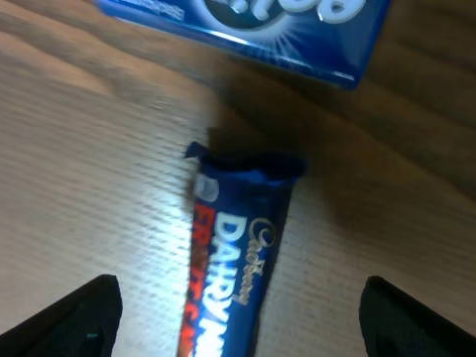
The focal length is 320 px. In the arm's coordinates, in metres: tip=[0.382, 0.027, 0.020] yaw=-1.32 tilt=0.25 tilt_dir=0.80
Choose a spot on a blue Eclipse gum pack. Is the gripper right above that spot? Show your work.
Blue Eclipse gum pack: at (310, 36)
Going straight down, the gripper lands at: (240, 270)
Error right in the picture ~ 0.018 m
Error up in the picture ~ 0.072 m
Picture right, in the arm's axes = (cos(yaw), sin(yaw)) = (cos(-1.32), sin(-1.32)) = (0.248, -0.969)
Picture up, in the arm's axes = (-sin(yaw), cos(yaw)) = (0.969, 0.248)
Move = error right * picture right + error up * picture up = 0.018 * (0.248, -0.969) + 0.072 * (0.969, 0.248) = (0.074, 0.000) m
New position = tip + move = (0.382, 0.027) + (0.074, 0.000) = (0.456, 0.027) m
Length of the move = sqrt(0.074**2 + 0.000**2) = 0.074 m
Lined up (within 0.02 m)? 0.074 >= 0.02, so no
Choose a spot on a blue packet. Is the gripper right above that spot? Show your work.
Blue packet: at (242, 186)
Going straight down, the gripper lands at: (240, 270)
Error right in the picture ~ 0.000 m
Error up in the picture ~ 0.029 m
Picture right, in the arm's axes = (cos(yaw), sin(yaw)) = (cos(-1.32), sin(-1.32)) = (0.248, -0.969)
Picture up, in the arm's axes = (-sin(yaw), cos(yaw)) = (0.969, 0.248)
Move = error right * picture right + error up * picture up = 0.000 * (0.248, -0.969) + 0.029 * (0.969, 0.248) = (0.028, 0.007) m
New position = tip + move = (0.382, 0.027) + (0.028, 0.007) = (0.410, 0.034) m
Length of the move = sqrt(0.028**2 + 0.007**2) = 0.029 m
Lined up (within 0.02 m)? 0.029 >= 0.02, so no
